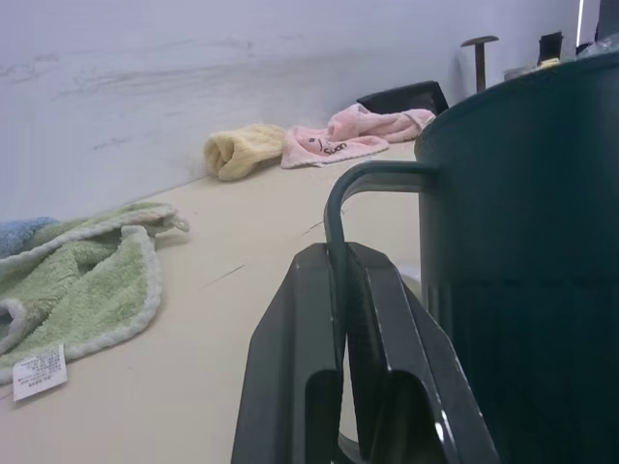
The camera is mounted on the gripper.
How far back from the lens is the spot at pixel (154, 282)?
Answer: 11.3 in
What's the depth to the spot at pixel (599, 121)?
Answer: 3.1 in
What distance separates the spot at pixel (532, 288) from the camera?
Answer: 3.3 in
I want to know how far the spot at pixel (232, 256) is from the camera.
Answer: 13.6 in
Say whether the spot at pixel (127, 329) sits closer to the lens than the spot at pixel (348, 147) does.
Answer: Yes
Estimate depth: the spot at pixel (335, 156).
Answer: 26.1 in
